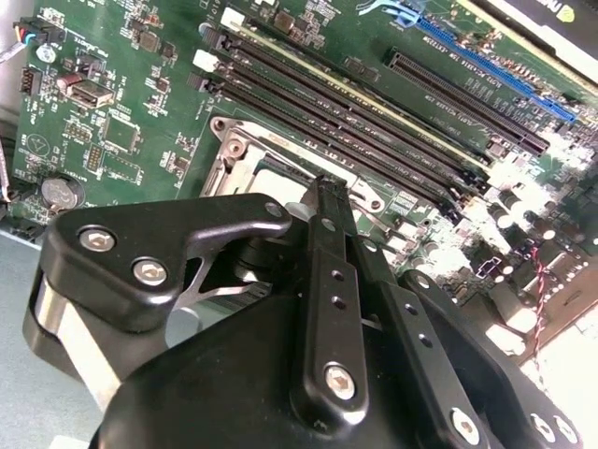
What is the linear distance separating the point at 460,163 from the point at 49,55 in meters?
0.21

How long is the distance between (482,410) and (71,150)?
0.720ft

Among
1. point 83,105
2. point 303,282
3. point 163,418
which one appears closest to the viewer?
point 163,418

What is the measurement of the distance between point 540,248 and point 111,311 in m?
0.22

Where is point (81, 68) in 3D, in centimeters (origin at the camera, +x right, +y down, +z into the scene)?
(-10.1, -7.1, 17.1)

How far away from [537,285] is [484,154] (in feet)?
0.29

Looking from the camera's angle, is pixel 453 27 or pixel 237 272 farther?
pixel 453 27

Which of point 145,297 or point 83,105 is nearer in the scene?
point 145,297

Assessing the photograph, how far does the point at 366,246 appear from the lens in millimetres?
130

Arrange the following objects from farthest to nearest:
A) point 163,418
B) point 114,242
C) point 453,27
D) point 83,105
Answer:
point 83,105 → point 453,27 → point 114,242 → point 163,418

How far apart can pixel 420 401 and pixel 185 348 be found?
4.5 cm

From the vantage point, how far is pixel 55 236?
0.07 meters

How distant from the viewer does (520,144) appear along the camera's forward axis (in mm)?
176

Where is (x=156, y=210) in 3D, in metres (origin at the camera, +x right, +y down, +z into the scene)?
(-0.034, -0.003, 0.090)

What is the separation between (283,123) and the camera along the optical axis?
18.3cm

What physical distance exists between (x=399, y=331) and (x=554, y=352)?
0.560ft

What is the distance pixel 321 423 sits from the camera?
0.06 meters

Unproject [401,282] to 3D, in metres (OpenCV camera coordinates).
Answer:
(0.033, 0.019, 0.119)

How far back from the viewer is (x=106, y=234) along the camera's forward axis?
76 mm

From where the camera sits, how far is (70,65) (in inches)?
7.04

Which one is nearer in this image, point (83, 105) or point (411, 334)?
point (411, 334)

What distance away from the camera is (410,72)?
164 mm

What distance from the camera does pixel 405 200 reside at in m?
0.20
